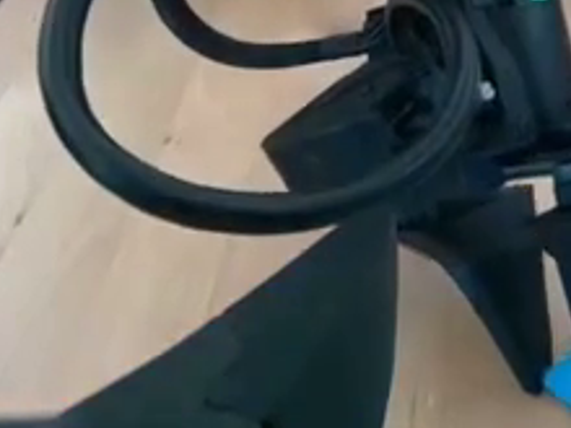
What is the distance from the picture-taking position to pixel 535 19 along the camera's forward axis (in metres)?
0.239

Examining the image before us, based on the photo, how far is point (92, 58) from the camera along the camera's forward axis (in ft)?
1.644

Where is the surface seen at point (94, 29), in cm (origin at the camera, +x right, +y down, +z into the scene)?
(-11.0, -11.1, 52.5)

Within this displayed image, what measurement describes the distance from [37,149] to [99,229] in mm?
73

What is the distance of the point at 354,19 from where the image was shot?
49.9cm

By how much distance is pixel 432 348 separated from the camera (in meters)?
0.324

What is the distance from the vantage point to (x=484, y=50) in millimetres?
236

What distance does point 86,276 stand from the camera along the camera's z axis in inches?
14.94

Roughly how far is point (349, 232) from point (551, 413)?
229 mm

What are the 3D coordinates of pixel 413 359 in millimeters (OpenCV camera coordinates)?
(49, 55, 323)

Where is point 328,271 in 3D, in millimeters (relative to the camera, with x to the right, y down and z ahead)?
(5, 5, 85)

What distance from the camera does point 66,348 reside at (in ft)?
1.161

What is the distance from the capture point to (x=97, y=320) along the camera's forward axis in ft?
1.184

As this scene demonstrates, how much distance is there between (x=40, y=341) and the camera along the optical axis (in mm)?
358
